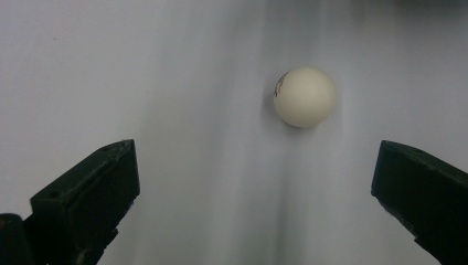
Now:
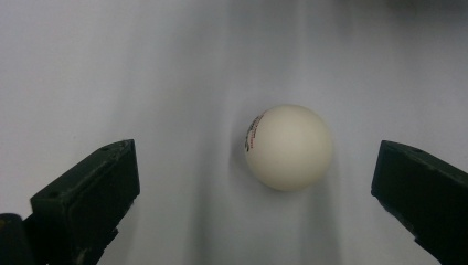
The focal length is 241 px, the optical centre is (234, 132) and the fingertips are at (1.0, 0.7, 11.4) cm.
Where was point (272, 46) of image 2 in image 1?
[298, 30]
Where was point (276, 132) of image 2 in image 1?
[297, 84]
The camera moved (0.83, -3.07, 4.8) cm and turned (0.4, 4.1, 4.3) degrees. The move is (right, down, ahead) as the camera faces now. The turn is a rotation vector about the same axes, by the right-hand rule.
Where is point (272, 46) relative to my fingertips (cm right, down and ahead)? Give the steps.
In image 1: (298, 30)
Lens distortion: small
Without the rotation = (298, 30) rotated by (-0.4, -4.1, -4.3) degrees = (272, 30)
Parallax in y = 30 - 46 = -16 px
Pixels from centre = 30 - 132 = -102 px
Depth = (focal length * move down - pixels from centre * move ahead) / parallax = (241 * (-3.07) - (-102) * 4.8) / (-16) = (-739.87 - (-489.6)) / (-16) = -250.27 / (-16) = 15.6 cm
Right of the camera = (x - centre x) * depth / focal length = (272 - 234) * 15.6 / 241 = 2.5 cm
Down from the camera = (y - centre y) * depth / focal length = (46 - 132) * 15.6 / 241 = -5.6 cm
From the fingertips = (right, down, depth) - fingertips = (2.5, -5.6, 15.6) - (1.0, 0.7, 11.4) = (1.5, -6.3, 4.2) cm
Is that point where the fingertips would close? no
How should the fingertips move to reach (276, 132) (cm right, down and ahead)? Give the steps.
In image 1: (297, 84)
Lens distortion: small
Without the rotation = (297, 84) rotated by (-0.4, -4.1, -4.3) degrees = (275, 83)
Parallax in y = 83 - 132 = -49 px
Pixels from centre = 83 - 132 = -49 px
Depth = (focal length * move down - pixels from centre * move ahead) / parallax = (241 * (-3.07) - (-49) * 4.8) / (-49) = (-739.87 - (-235.2)) / (-49) = -504.67 / (-49) = 10.3 cm
Right of the camera = (x - centre x) * depth / focal length = (276 - 234) * 10.3 / 241 = 1.8 cm
Down from the camera = (y - centre y) * depth / focal length = (132 - 132) * 10.3 / 241 = 0.0 cm
From the fingertips = (right, down, depth) - fingertips = (1.8, 0.0, 10.3) - (1.0, 0.7, 11.4) = (0.8, -0.7, -1.1) cm
Is that point where the fingertips would close? maybe
